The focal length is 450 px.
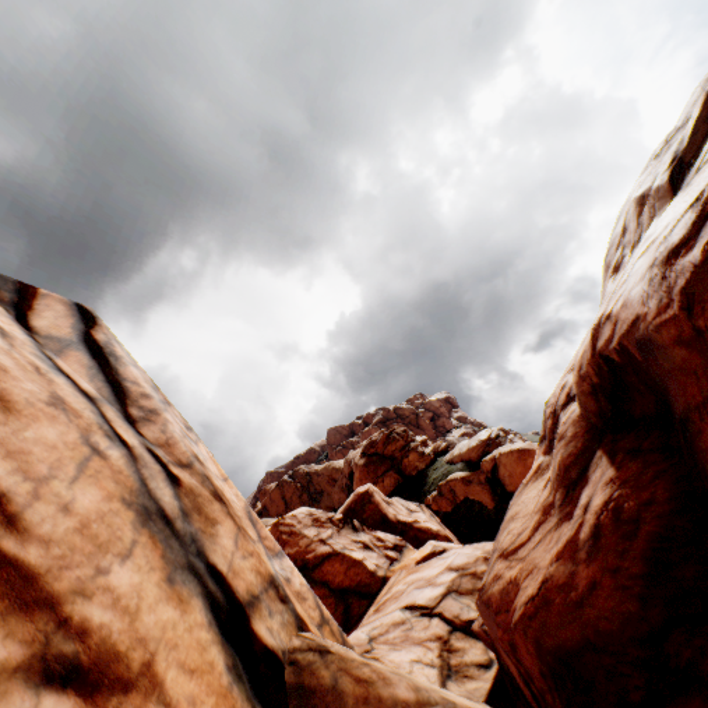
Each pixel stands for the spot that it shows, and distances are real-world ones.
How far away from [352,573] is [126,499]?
1589 cm

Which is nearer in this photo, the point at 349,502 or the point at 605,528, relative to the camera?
the point at 605,528

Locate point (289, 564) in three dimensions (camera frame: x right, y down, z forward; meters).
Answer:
(-1.63, 5.30, 10.95)

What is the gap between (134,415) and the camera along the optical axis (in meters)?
8.90

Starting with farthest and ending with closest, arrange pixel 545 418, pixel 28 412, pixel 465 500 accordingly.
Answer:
pixel 465 500
pixel 545 418
pixel 28 412

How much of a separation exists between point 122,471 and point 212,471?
3.78 metres

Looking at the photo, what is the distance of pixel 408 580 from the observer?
1657cm

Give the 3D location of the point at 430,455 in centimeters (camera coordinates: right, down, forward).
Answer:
(1001, 1377, 6009)

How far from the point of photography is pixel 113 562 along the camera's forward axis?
569 centimetres

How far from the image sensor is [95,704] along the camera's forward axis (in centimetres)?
434

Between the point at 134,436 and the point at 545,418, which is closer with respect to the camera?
the point at 134,436

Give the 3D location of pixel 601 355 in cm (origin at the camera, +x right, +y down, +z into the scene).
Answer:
(394, 5, 749)

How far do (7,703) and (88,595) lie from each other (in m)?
1.39

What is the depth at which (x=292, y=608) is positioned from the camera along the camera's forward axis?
915 cm

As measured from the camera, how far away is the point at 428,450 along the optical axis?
65.9 metres

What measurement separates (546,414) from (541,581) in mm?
5123

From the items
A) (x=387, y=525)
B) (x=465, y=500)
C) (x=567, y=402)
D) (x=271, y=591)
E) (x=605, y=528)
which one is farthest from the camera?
(x=465, y=500)

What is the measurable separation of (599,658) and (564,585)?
100cm

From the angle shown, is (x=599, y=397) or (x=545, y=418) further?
(x=545, y=418)

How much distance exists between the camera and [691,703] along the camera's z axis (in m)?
4.86

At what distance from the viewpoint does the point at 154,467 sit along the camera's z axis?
7.90m

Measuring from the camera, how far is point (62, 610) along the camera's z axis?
463 centimetres

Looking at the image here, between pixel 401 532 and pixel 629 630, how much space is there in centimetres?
2128
